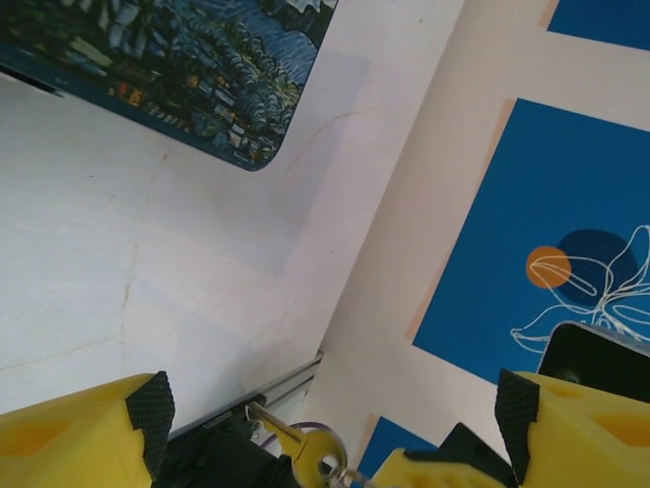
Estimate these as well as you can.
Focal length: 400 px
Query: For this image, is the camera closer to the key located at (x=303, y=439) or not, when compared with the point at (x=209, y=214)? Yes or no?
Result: No.
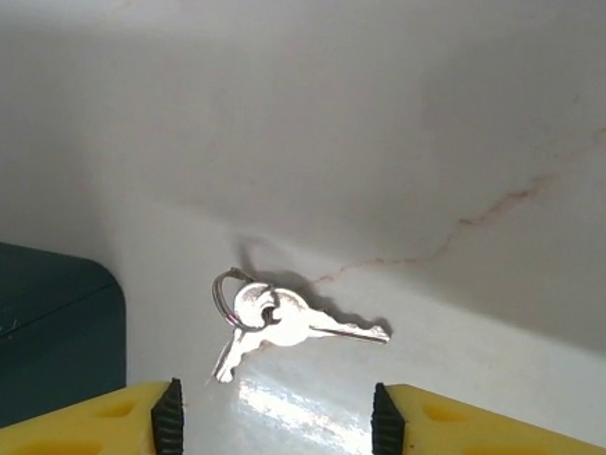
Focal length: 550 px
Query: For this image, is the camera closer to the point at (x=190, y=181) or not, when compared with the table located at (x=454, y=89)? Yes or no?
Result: No.
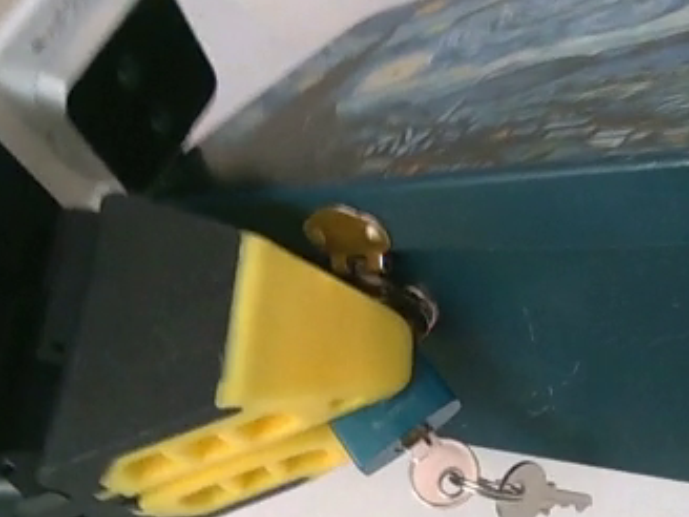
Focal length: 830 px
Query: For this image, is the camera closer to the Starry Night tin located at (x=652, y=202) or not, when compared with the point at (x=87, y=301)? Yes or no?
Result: Yes.
